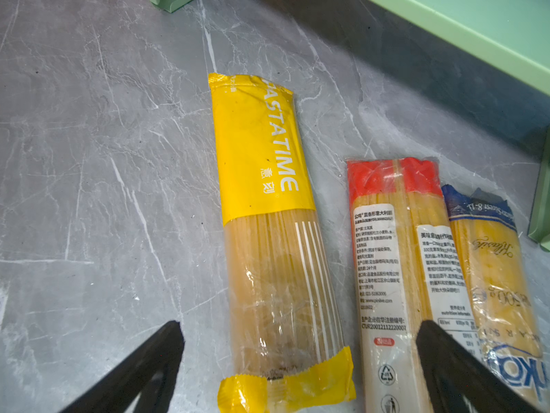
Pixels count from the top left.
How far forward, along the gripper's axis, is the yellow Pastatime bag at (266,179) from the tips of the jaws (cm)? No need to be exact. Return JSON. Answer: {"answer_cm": 12}
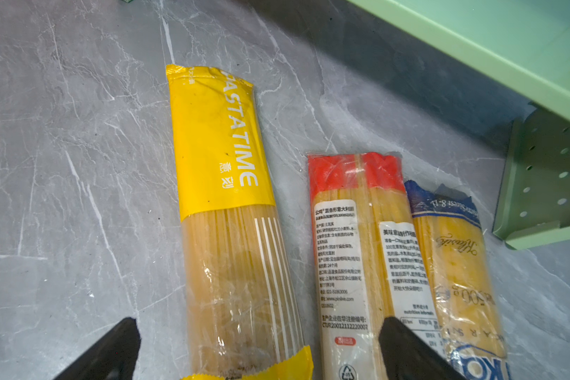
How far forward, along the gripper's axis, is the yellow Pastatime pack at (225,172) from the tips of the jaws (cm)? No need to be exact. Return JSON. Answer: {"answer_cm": 12}
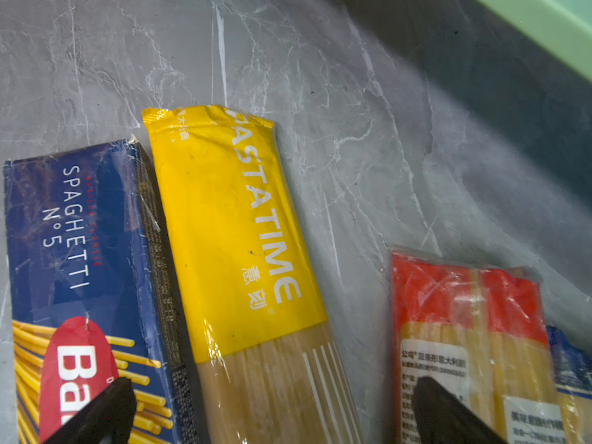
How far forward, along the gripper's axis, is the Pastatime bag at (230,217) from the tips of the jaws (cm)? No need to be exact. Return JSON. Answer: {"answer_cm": 9}
